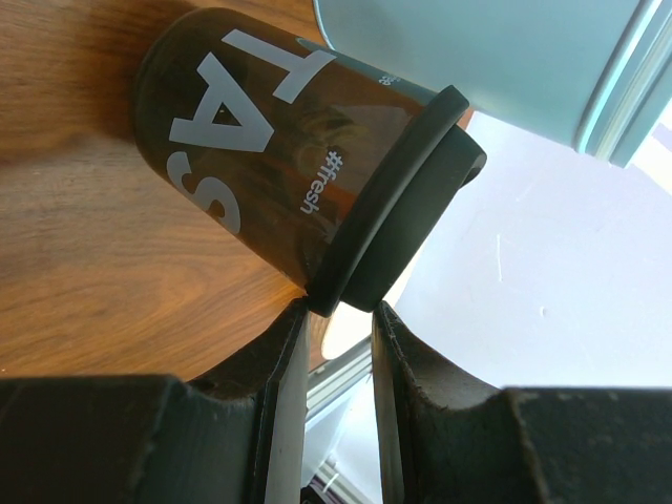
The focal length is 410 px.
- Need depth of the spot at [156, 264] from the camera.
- It's 20.6 cm away.
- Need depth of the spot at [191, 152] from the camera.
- It's 13.8 cm away.
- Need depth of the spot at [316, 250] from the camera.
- It's 12.1 cm away.
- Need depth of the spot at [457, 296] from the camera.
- It's 57.4 cm away.
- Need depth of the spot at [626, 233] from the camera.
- It's 45.4 cm away.
